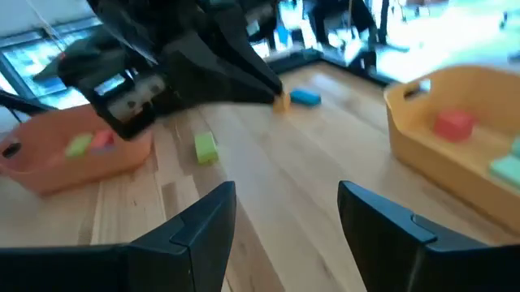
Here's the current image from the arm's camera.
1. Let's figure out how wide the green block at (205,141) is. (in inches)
1.2
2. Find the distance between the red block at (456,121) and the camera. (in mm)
322
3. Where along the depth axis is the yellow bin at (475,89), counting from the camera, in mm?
327
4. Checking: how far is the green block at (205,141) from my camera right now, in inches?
16.3
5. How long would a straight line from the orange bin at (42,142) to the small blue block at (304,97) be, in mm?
444
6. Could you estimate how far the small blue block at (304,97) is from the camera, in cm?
47.7
